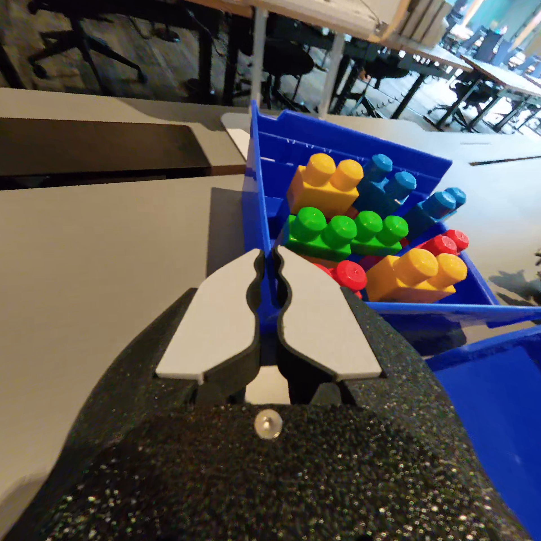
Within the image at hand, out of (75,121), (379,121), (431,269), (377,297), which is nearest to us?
(431,269)

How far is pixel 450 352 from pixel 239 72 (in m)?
2.713

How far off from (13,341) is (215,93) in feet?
8.125

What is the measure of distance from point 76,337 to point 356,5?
1.659 feet

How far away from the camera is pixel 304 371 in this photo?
0.224 feet

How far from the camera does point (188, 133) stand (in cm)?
33.6

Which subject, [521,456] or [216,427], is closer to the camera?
[216,427]

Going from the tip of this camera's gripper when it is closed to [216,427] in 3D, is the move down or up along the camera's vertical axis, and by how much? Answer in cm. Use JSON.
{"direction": "down", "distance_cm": 4.4}

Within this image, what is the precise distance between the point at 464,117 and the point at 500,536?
5276mm

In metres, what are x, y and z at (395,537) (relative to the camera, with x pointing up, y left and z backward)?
(-0.043, -0.020, -0.037)

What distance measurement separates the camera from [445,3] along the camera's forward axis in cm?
185.4

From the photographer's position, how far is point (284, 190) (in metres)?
0.295

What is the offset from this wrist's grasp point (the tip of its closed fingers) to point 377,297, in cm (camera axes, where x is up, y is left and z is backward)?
(-3.5, -10.1, -7.0)

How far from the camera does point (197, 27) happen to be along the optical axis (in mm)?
1122

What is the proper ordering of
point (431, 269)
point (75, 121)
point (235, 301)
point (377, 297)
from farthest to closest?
point (75, 121)
point (377, 297)
point (431, 269)
point (235, 301)

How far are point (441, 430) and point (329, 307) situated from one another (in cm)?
4.5

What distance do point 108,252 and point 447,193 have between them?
360 mm

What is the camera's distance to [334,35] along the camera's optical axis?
1.491 m

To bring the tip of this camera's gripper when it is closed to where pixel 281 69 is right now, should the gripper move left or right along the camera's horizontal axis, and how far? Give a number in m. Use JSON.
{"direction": "right", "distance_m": 0.084}

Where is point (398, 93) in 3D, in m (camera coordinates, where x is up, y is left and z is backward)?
(2.666, -1.917, -3.412)

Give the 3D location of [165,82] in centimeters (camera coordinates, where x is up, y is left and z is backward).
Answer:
(156.4, 87.4, -189.0)

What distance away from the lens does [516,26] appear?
4078mm

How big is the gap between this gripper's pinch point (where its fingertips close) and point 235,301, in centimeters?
6.1

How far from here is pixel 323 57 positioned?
3.485 m

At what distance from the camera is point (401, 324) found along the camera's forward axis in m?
0.208

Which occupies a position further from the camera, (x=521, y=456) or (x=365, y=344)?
(x=521, y=456)

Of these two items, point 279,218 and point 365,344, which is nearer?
point 365,344
